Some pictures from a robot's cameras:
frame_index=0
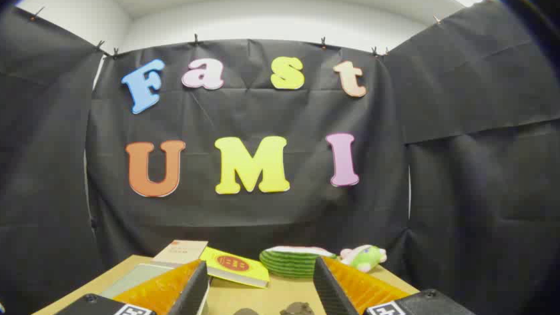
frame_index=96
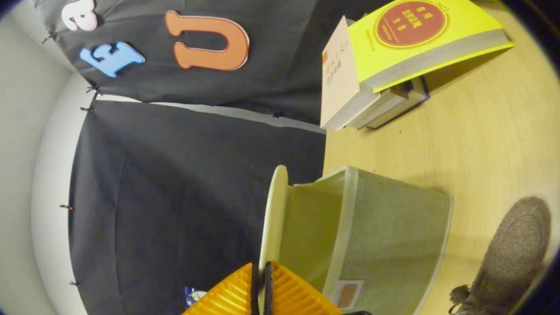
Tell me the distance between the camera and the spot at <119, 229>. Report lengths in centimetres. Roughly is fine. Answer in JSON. {"answer_cm": 87}
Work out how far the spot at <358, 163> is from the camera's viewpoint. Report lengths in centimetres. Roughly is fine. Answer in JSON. {"answer_cm": 52}
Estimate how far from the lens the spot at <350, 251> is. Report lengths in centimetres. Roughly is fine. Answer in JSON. {"answer_cm": 17}
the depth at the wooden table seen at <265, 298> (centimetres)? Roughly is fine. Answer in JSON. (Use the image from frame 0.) {"answer_cm": 57}
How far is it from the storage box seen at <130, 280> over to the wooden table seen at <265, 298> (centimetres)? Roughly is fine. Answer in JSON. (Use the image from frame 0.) {"answer_cm": 43}
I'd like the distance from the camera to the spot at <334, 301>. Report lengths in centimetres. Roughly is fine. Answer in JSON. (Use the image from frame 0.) {"answer_cm": 9}
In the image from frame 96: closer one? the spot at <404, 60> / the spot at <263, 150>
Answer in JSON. {"answer": "spot at <404, 60>"}
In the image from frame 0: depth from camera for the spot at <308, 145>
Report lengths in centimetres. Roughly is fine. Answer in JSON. {"answer_cm": 114}
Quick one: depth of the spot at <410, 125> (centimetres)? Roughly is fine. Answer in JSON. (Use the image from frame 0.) {"answer_cm": 115}
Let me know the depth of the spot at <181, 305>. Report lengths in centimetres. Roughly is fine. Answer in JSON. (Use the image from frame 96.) {"answer_cm": 82}
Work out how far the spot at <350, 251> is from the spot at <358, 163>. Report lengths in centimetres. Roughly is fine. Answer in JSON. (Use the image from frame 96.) {"answer_cm": 38}
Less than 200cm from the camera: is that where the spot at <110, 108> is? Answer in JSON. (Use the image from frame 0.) {"answer": true}
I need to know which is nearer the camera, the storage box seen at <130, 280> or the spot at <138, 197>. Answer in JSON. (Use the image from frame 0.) {"answer": "storage box seen at <130, 280>"}
